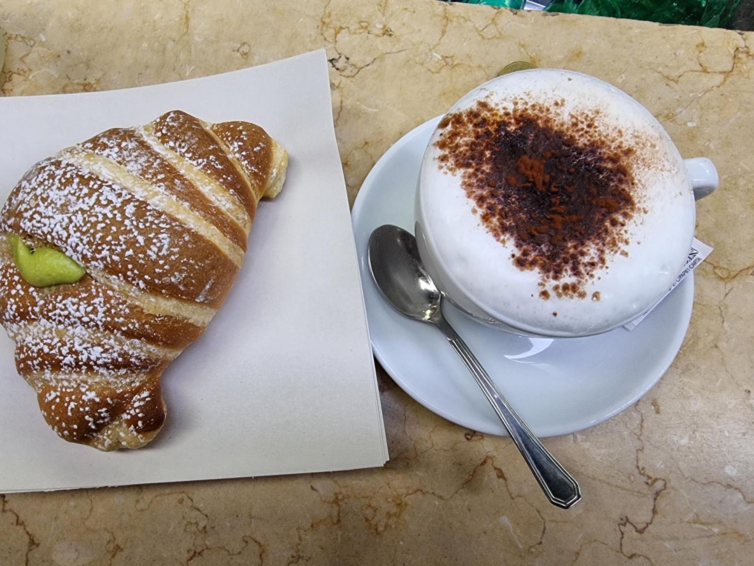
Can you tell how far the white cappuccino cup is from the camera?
about 25.4 centimetres
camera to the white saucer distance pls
about 31.0 centimetres
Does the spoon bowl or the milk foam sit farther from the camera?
the spoon bowl
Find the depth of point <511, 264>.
about 25.0 centimetres
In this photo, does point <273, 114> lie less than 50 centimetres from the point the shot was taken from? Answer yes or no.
yes
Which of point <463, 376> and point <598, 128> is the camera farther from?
point <463, 376>
